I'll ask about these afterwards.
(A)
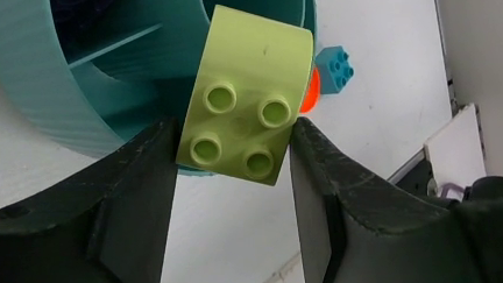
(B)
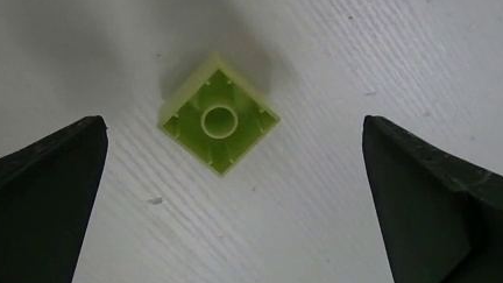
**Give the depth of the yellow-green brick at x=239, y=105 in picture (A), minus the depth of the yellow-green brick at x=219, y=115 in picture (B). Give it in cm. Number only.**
-3.3

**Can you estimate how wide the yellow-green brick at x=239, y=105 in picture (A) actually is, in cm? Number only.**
3.2

